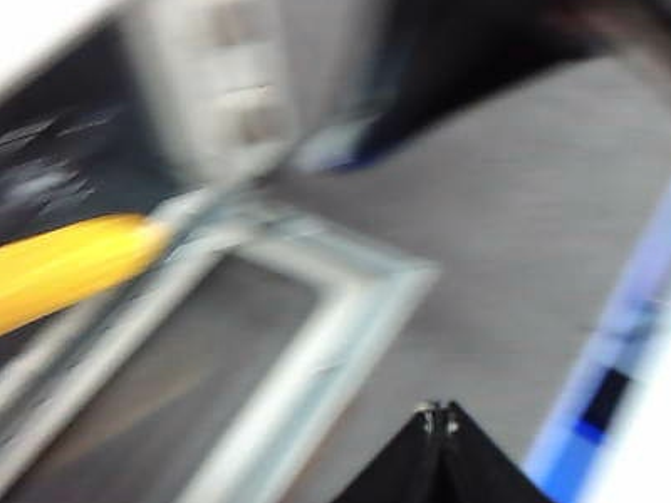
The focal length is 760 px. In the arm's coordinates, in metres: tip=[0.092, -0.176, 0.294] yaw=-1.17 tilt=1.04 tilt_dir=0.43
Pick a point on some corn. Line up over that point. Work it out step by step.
Corn: pixel (17, 287)
Where the gripper would land: below the image
Gap right in the image: about -0.225 m
Gap up in the image: about 0.188 m
Image right, in the arm's axes = (cos(yaw), sin(yaw)) = (cos(-1.17), sin(-1.17)) = (0.390, -0.921)
Image up, in the arm's axes = (-sin(yaw), cos(yaw)) = (0.921, 0.390)
Move = gap right * image right + gap up * image up = -0.225 * (0.390, -0.921) + 0.188 * (0.921, 0.390) = (0.085, 0.281) m
Goal = tip + move = (0.092, -0.176) + (0.085, 0.281) = (0.177, 0.105) m
Length of the move = sqrt(0.085^2 + 0.281^2) = 0.294 m
Already lined up (within 0.02 m)? 0.294 >= 0.02, so no
